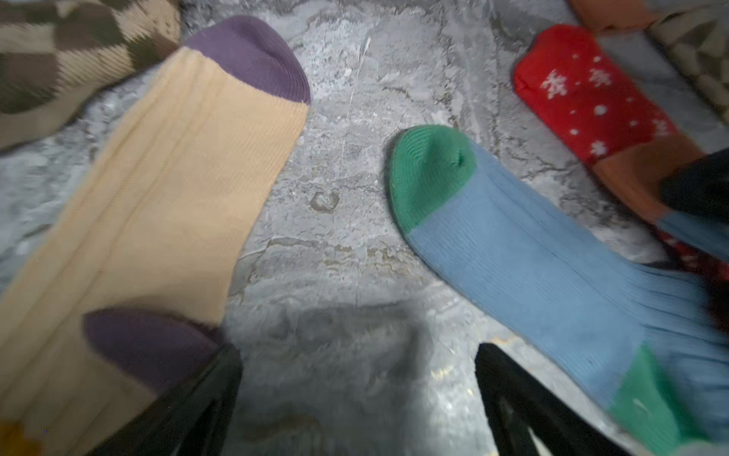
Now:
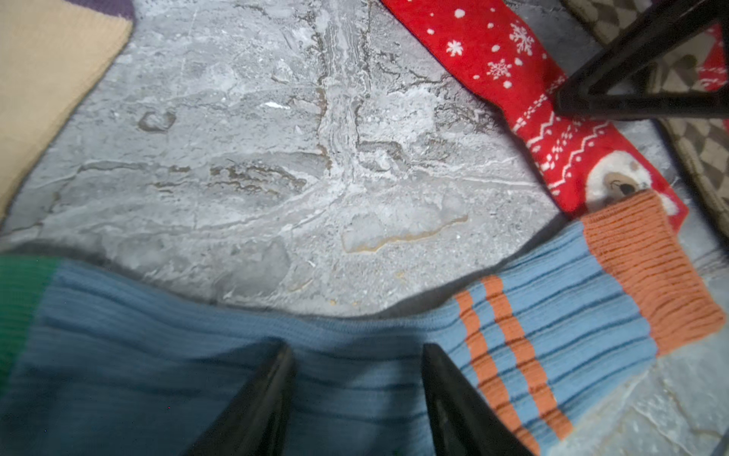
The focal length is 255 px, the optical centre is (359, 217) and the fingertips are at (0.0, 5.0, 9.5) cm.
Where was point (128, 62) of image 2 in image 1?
[301, 143]
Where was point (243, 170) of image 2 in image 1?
[393, 252]
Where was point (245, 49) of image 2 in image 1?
[392, 132]
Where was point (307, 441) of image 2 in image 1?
out of view
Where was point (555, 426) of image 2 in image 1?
out of view
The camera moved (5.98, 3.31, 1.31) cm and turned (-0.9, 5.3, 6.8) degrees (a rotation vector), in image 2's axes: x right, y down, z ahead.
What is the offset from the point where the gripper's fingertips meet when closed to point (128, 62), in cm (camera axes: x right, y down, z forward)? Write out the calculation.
Same point in image 1: (301, 143)
Lens distortion: small
Corrected for the turn = (301, 143) rotated by (0.9, -5.3, -6.8) degrees = (266, 146)
Disparity in x = 266 - 128 = 138 px
Pixels from centre = 266 - 359 = -93 px
Depth = (focal length × move right - pixels from centre × move ahead) / disparity = (255 × 5.98 - (-93) × 1.31) / 138 = (1524.9 - (-121.83)) / 138 = 1646.73 / 138 = 11.9 cm
Right of the camera ≈ -10.9 cm
Down from the camera ≈ -6.8 cm
From the fingertips = (right, down, depth) - fingertips = (-10.9, -6.8, 11.9) - (0.0, 5.0, 9.5) = (-10.9, -11.8, 2.4) cm
Between the fingers? no
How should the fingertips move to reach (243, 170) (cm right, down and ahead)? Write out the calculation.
Same point in image 1: (393, 252)
Lens distortion: small
Corrected for the turn = (393, 252) rotated by (0.9, -5.3, -6.8) degrees = (373, 245)
Disparity in x = 373 - 243 = 130 px
Pixels from centre = 373 - 359 = 14 px
Depth = (focal length × move right - pixels from centre × move ahead) / disparity = (255 × 5.98 - 14 × 1.31) / 130 = (1524.9 - 18.34) / 130 = 1506.56 / 130 = 11.6 cm
Right of the camera = (x - centre x) × depth / focal length = (243 - 359) × 11.6 / 255 = -5.3 cm
Down from the camera = (y - centre y) × depth / focal length = (170 - 217) × 11.6 / 255 = -2.1 cm
From the fingertips = (right, down, depth) - fingertips = (-5.3, -2.1, 11.6) - (0.0, 5.0, 9.5) = (-5.3, -7.1, 2.1) cm
Between the fingers? no
